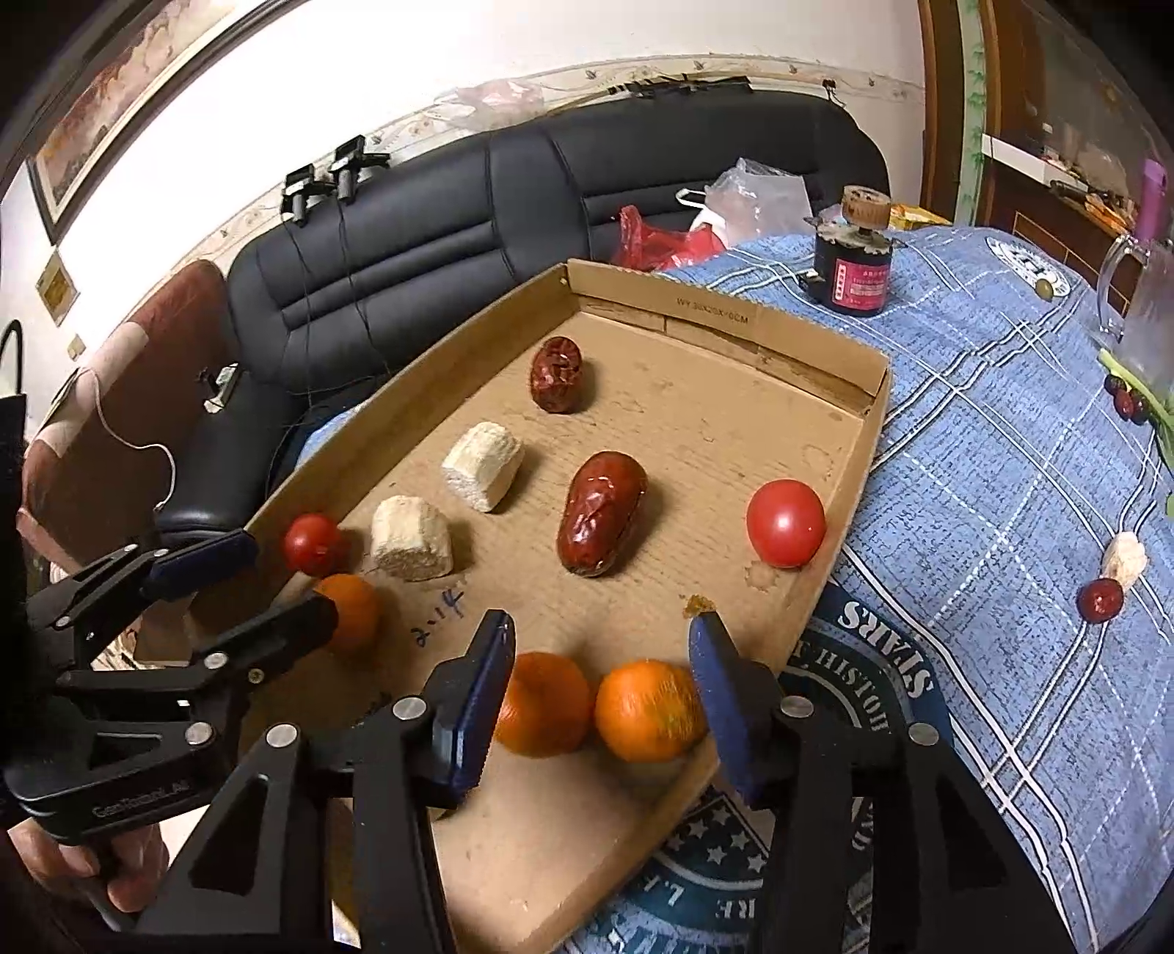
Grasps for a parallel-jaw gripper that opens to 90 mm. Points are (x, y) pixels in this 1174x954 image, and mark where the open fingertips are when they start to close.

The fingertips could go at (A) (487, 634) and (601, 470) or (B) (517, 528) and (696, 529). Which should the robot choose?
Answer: B

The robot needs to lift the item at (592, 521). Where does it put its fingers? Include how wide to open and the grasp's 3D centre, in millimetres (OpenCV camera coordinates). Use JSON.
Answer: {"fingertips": [[545, 517], [668, 542]], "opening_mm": 50, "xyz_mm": [2, 9, 173]}

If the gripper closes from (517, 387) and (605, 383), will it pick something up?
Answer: Yes

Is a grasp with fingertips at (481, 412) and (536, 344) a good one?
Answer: No

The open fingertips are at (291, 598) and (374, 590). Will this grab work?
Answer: No

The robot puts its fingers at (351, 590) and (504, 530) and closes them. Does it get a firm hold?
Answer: No

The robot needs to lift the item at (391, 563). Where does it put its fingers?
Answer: [[432, 592], [453, 512]]

